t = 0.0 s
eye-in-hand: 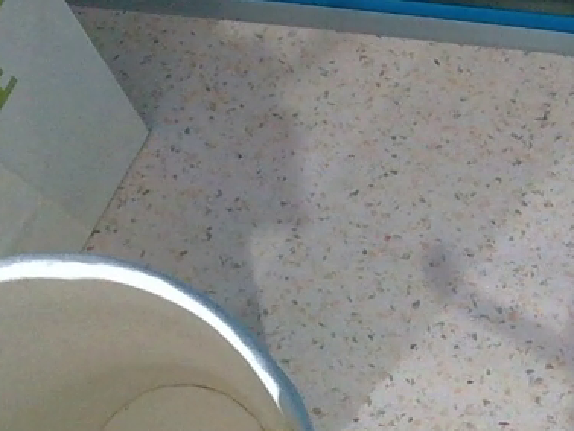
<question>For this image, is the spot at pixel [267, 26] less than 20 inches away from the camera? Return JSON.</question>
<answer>{"answer": true}</answer>
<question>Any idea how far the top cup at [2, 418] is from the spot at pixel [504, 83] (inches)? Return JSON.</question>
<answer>{"answer_in": 10.0}</answer>
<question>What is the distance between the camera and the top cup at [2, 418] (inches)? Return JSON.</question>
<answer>{"answer_in": 5.0}</answer>
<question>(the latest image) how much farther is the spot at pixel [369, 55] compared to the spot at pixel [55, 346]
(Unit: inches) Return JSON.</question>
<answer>{"answer_in": 6.7}</answer>
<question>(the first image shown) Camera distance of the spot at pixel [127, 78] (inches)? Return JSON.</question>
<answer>{"answer_in": 11.7}</answer>
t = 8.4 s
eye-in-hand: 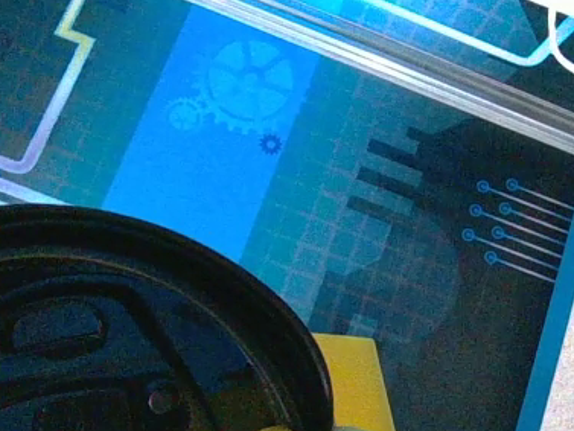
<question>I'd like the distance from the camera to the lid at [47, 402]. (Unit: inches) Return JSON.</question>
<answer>{"answer_in": 3.9}</answer>
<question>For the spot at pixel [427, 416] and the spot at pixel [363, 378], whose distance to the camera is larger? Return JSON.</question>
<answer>{"answer": "spot at pixel [427, 416]"}</answer>
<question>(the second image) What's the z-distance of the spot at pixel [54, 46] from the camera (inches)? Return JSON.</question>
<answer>{"answer_in": 31.9}</answer>
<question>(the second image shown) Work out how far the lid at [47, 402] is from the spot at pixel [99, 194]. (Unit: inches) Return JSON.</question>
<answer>{"answer_in": 27.8}</answer>
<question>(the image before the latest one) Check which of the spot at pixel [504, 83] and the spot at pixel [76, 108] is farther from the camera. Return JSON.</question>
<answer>{"answer": "spot at pixel [504, 83]"}</answer>
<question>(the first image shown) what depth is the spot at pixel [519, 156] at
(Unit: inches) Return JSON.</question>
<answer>{"answer_in": 10.7}</answer>
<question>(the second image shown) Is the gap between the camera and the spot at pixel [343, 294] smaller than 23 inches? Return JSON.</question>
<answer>{"answer": false}</answer>
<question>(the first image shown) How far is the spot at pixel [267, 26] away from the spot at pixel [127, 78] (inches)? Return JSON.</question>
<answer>{"answer_in": 2.9}</answer>
